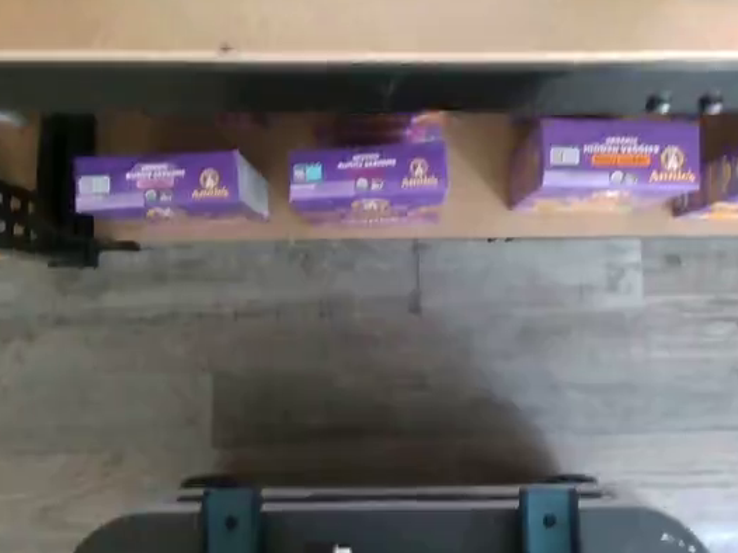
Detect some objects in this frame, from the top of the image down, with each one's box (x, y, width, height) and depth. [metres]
1. purple snack box: [317, 111, 128, 35]; 0.895 m
2. black metal bracket: [36, 114, 104, 153]; 0.900 m
3. purple snack box: [511, 118, 189, 94]; 0.752 m
4. purple snack box: [289, 140, 159, 86]; 0.748 m
5. purple snack box: [74, 152, 195, 68]; 0.744 m

